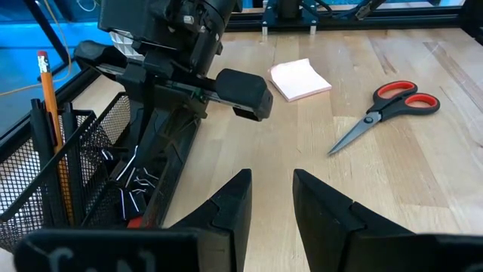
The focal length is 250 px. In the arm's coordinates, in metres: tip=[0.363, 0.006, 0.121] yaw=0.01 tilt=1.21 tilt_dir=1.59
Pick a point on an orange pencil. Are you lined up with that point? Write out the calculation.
Orange pencil: at (50, 92)
Spot straight below the gripper: below the image
Offset right in the image ≈ -0.177 m
Offset up in the image ≈ 0.114 m
Image right, in the arm's axes = (cos(yaw), sin(yaw)) = (cos(0.01), sin(0.01)) = (1.000, 0.010)
Image up, in the arm's axes = (-sin(yaw), cos(yaw)) = (-0.010, 1.000)
Move = offset right × image right + offset up × image up = -0.177 × (1.000, 0.010) + 0.114 × (-0.010, 1.000) = (-0.178, 0.112) m
New position = tip + move = (0.363, 0.006) + (-0.178, 0.112) = (0.185, 0.118) m
Length of the move = √((-0.178)² + 0.112²) = 0.210 m
Lined up (within 0.02 m)? 0.210 ≥ 0.02, so no
